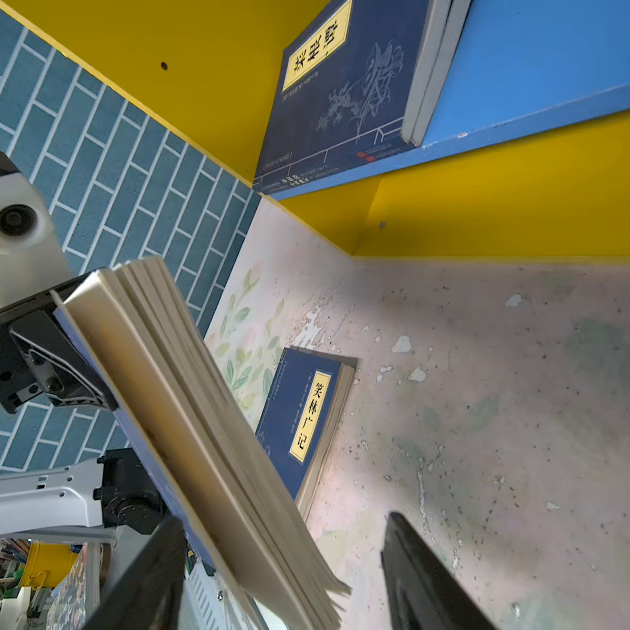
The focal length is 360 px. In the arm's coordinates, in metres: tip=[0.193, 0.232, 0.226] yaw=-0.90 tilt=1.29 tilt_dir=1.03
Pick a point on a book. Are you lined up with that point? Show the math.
Book: pixel (365, 69)
Spot straight below the gripper: (273, 532)
Offset right in the picture ≈ 0.051 m
Offset up in the picture ≈ 0.251 m
Picture right, in the arm's axes = (cos(yaw), sin(yaw)) = (cos(-0.90), sin(-0.90)) = (0.622, -0.783)
Picture up, in the arm's axes = (-sin(yaw), cos(yaw)) = (0.783, 0.622)
Move = offset right × picture right + offset up × picture up = 0.051 × (0.622, -0.783) + 0.251 × (0.783, 0.622) = (0.228, 0.116) m
Goal = tip + move = (0.193, 0.232) + (0.228, 0.116) = (0.421, 0.348) m
Distance to move = √(0.228² + 0.116²) = 0.256 m
Lined up (within 0.02 m)? 0.256 ≥ 0.02, so no
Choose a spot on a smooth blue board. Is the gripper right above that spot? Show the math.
Smooth blue board: pixel (554, 64)
Spot straight below the gripper: (273, 532)
Offset right in the picture ≈ 0.116 m
Offset up in the picture ≈ 0.164 m
Picture right, in the arm's axes = (cos(yaw), sin(yaw)) = (cos(-0.90), sin(-0.90)) = (0.622, -0.783)
Picture up, in the arm's axes = (-sin(yaw), cos(yaw)) = (0.783, 0.622)
Move = offset right × picture right + offset up × picture up = 0.116 × (0.622, -0.783) + 0.164 × (0.783, 0.622) = (0.201, 0.011) m
Goal = tip + move = (0.193, 0.232) + (0.201, 0.011) = (0.394, 0.243) m
Distance to move = √(0.201² + 0.011²) = 0.201 m
Lined up (within 0.02 m)? 0.201 ≥ 0.02, so no
